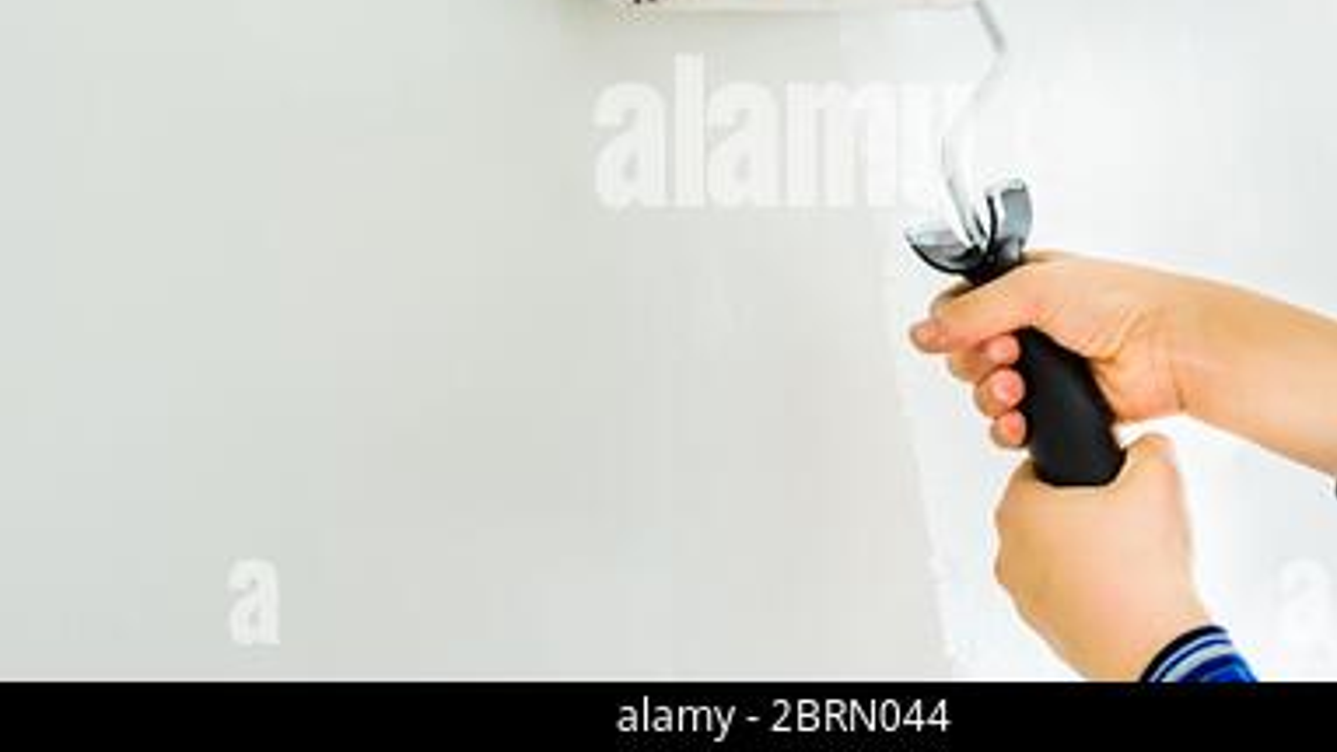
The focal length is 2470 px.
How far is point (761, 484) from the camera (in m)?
1.045
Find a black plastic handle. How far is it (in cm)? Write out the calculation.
Location: (1058, 400)
Edges: (995, 250), (1093, 484)
Apparent size = √((1093 − 995)² + (484 − 250)²) = 254 px
True size ≈ 10.2 cm
Depth = focal length × true size ÷ apparent size = 2470 × 10.2 ÷ 254 = 99.2 cm
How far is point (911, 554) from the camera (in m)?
1.107
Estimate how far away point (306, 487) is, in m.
0.890
